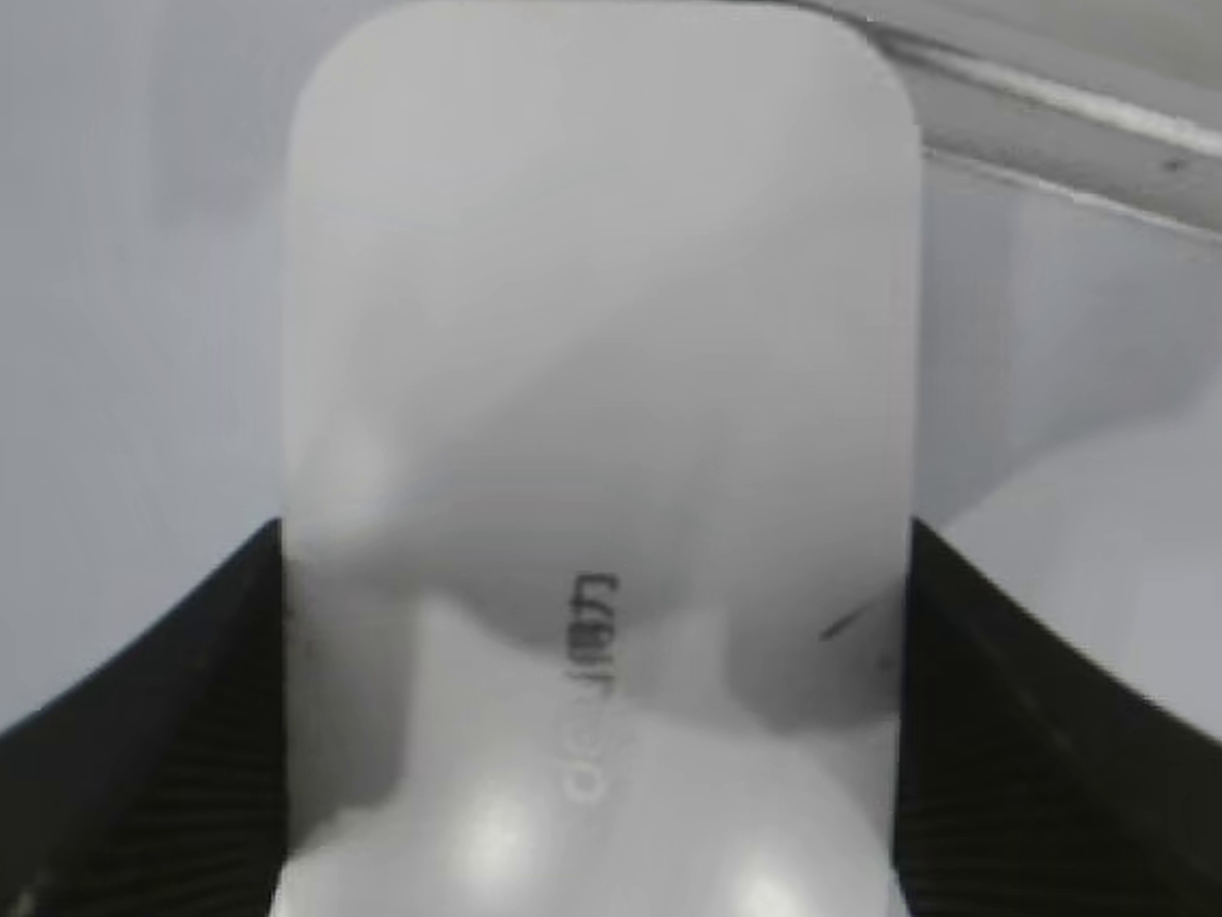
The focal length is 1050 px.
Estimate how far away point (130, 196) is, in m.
0.133
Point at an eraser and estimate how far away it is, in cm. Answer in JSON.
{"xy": [597, 444], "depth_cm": 9.9}
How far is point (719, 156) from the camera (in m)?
0.097
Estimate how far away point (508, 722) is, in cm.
10.1
